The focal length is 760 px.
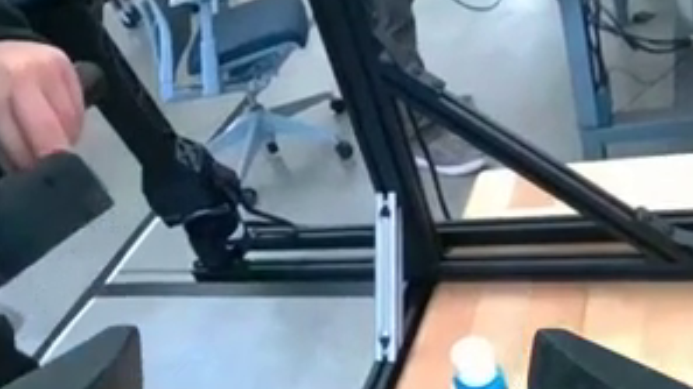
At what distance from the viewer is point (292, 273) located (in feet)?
2.680

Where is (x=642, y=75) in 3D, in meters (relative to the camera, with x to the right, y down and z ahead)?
(0.788, -0.317, 2.140)

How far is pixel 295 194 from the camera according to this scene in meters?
2.735

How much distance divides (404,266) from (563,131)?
184.2cm

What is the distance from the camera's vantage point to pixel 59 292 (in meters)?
2.655

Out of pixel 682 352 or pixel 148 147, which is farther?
pixel 148 147

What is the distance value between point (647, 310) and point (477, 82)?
7.744ft

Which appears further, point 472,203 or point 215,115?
point 215,115

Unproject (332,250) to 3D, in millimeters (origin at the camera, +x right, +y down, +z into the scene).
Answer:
(-17, 61, 828)

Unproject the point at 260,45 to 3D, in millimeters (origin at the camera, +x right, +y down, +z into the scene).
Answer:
(-302, -509, 2608)

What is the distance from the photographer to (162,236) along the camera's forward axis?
276.6 cm

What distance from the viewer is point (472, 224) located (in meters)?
0.772

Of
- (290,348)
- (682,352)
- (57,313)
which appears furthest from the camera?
(57,313)

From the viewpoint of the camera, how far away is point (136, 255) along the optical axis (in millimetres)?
2712

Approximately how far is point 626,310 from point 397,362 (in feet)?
0.636

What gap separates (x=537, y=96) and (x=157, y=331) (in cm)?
150.1

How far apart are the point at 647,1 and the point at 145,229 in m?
1.958

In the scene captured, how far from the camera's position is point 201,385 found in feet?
6.554

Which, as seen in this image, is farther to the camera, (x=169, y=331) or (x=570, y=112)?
(x=570, y=112)

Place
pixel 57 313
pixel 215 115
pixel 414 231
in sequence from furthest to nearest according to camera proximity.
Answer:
pixel 215 115 → pixel 57 313 → pixel 414 231

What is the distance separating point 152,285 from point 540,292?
6.575 ft

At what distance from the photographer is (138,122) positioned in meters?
0.745

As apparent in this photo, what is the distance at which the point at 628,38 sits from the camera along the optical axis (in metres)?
2.208
